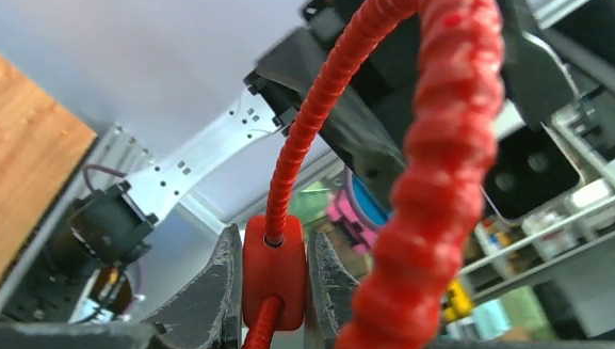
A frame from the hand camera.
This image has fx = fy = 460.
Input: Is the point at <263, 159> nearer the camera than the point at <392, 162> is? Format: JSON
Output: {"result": false}
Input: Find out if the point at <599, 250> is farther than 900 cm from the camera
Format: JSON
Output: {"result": false}
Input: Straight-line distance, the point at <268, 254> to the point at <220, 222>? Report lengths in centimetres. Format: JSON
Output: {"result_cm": 79.4}
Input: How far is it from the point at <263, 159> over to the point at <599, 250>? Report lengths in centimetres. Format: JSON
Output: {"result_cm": 429.1}
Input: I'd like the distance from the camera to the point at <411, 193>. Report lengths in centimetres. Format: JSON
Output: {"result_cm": 4.6}
